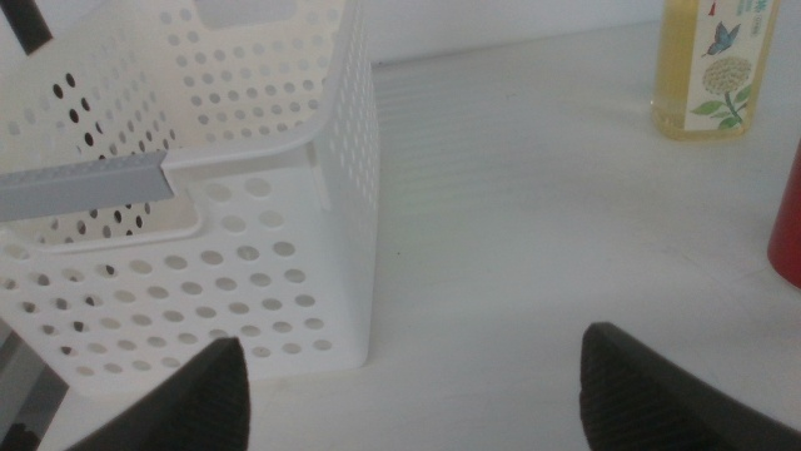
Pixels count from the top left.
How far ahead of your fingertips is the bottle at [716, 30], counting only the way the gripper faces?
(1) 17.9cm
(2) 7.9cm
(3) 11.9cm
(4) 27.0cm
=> 4
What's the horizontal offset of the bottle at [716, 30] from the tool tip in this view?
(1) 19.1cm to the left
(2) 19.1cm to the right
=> 2
